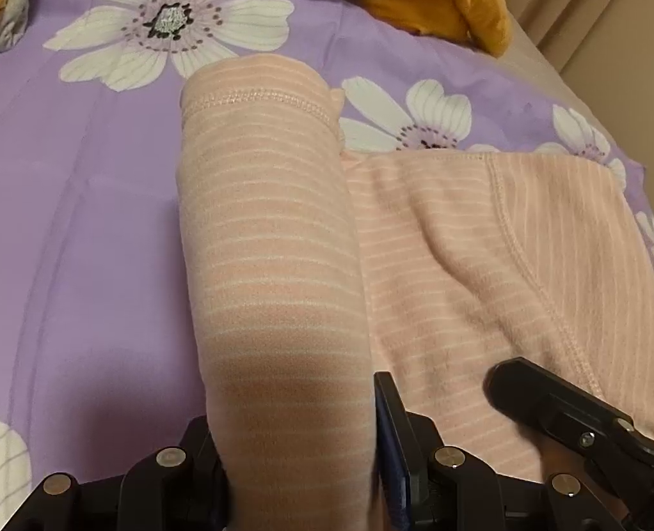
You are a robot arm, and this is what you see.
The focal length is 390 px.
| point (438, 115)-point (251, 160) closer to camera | Point (251, 160). |
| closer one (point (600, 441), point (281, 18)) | Point (600, 441). |
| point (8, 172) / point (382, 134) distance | 300mm. |
